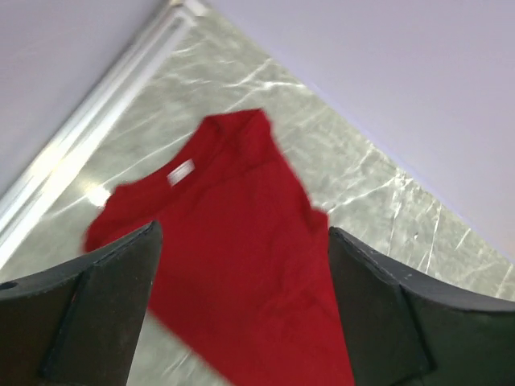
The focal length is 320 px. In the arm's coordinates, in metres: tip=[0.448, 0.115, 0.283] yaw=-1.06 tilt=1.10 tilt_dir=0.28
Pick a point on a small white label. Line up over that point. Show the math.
Small white label: at (187, 166)
Where the gripper would land: (165, 241)
Gap right in the picture ≈ 0.022 m
Gap up in the picture ≈ 0.098 m
Picture right, in the arm's axes = (cos(yaw), sin(yaw)) = (cos(-1.06), sin(-1.06)) = (0.489, -0.872)
Picture up, in the arm's axes = (-sin(yaw), cos(yaw)) = (0.872, 0.489)
Move = gap right * picture right + gap up * picture up = 0.022 * (0.489, -0.872) + 0.098 * (0.872, 0.489) = (0.096, 0.029) m
Goal = tip + move = (0.448, 0.115) + (0.096, 0.029) = (0.544, 0.144) m
Length of the move = sqrt(0.096^2 + 0.029^2) = 0.100 m
Lined up to begin with (within 0.02 m)? 0.100 >= 0.02, so no
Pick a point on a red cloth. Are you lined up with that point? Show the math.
Red cloth: at (244, 291)
Where the gripper would land: (165, 241)
Gap right in the picture ≈ 0.105 m
Gap up in the picture ≈ -0.062 m
Picture right, in the arm's axes = (cos(yaw), sin(yaw)) = (cos(-1.06), sin(-1.06)) = (0.489, -0.872)
Picture up, in the arm's axes = (-sin(yaw), cos(yaw)) = (0.872, 0.489)
Move = gap right * picture right + gap up * picture up = 0.105 * (0.489, -0.872) + (-0.062) * (0.872, 0.489) = (-0.003, -0.122) m
Goal = tip + move = (0.448, 0.115) + (-0.003, -0.122) = (0.445, -0.007) m
Length of the move = sqrt((-0.003)^2 + (-0.122)^2) = 0.122 m
Lined up (within 0.02 m)? 0.122 >= 0.02, so no
